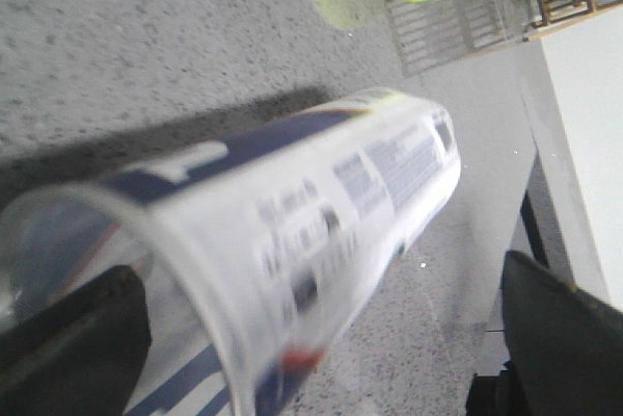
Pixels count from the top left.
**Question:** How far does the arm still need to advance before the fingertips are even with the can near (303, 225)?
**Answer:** around 21 mm

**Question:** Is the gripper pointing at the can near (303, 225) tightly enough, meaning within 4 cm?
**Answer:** yes

